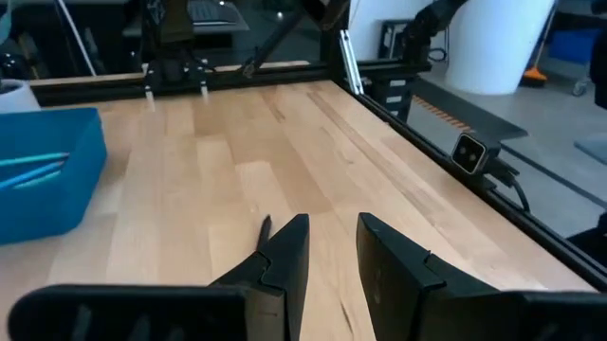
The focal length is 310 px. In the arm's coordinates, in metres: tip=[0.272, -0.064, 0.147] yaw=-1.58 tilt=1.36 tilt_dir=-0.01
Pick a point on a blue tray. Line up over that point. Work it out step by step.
Blue tray: at (43, 208)
Going straight down, the gripper lands: below the image
Error right in the image: about -0.261 m
Error up in the image: about 0.145 m
Image right, in the arm's axes = (cos(yaw), sin(yaw)) = (cos(-1.58), sin(-1.58)) = (-0.009, -1.000)
Image up, in the arm's axes = (-sin(yaw), cos(yaw)) = (1.000, -0.009)
Move = error right * image right + error up * image up = -0.261 * (-0.009, -1.000) + 0.145 * (1.000, -0.009) = (0.147, 0.260) m
Target = tip + move = (0.272, -0.064) + (0.147, 0.260) = (0.419, 0.196) m
Length of the move = sqrt(0.147^2 + 0.260^2) = 0.299 m
Lined up already (within 0.02 m)? 0.299 >= 0.02, so no
